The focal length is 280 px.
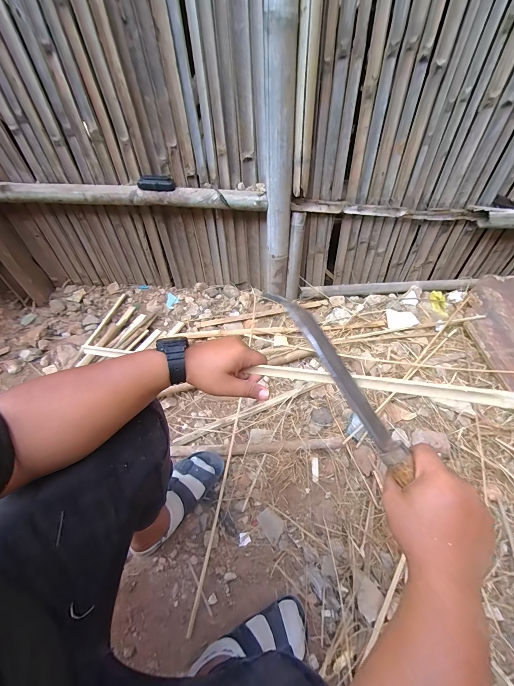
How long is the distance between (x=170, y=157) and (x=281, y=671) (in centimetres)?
106.9

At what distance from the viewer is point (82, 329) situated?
1.04m

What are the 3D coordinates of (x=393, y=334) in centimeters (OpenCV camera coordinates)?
(50.2, -3.2, 102.7)

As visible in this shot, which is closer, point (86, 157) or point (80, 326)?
point (86, 157)

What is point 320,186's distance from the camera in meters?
0.88

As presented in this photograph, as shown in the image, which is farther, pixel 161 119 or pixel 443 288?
pixel 443 288

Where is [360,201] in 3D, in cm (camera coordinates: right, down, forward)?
(34.5, -47.0, 92.9)

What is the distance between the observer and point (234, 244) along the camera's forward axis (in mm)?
1055

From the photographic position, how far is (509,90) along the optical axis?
29.01 inches

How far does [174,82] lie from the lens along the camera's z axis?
2.404 ft

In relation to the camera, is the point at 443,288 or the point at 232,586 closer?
the point at 232,586

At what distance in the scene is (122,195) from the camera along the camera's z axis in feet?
2.81

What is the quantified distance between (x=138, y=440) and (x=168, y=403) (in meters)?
0.49

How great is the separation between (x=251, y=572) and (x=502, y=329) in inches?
43.89

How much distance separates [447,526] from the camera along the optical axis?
25.6cm

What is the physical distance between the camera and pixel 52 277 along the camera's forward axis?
1101 mm

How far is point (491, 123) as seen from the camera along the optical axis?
0.79 meters

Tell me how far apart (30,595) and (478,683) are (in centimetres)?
42.7

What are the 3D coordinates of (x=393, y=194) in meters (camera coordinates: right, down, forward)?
(0.450, -0.491, 0.922)

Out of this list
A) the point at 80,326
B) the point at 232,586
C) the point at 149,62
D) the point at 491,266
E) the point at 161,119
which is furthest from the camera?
the point at 491,266

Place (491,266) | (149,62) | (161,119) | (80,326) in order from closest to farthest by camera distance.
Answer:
(149,62)
(161,119)
(80,326)
(491,266)

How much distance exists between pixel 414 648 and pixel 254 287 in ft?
3.52

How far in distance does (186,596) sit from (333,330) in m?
0.86
